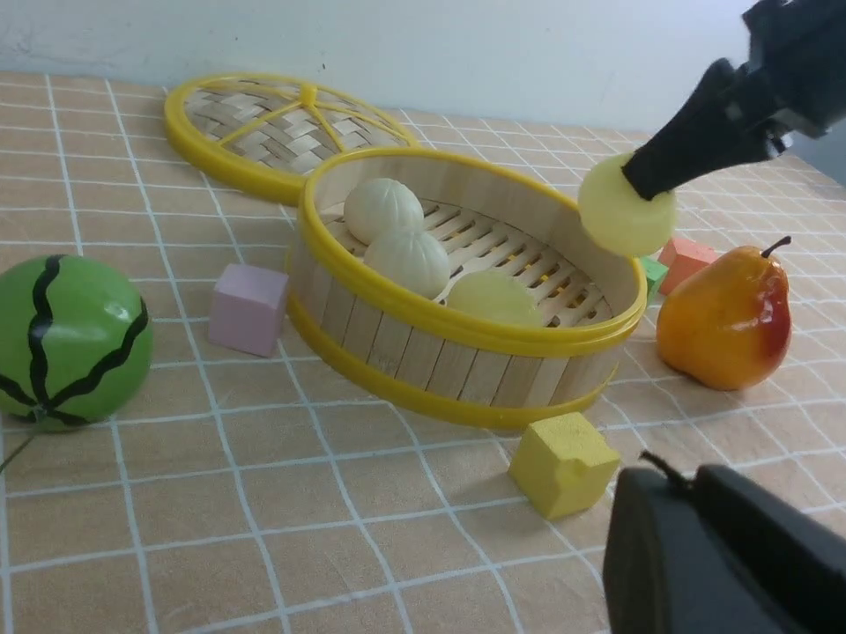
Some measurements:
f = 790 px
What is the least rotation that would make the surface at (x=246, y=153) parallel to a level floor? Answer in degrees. 12
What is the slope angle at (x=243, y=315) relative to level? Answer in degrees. 89
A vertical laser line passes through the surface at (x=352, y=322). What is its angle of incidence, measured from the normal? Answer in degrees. 89
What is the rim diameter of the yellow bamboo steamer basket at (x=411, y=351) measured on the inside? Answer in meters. 0.208
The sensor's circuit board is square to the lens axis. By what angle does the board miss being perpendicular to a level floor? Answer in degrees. 32
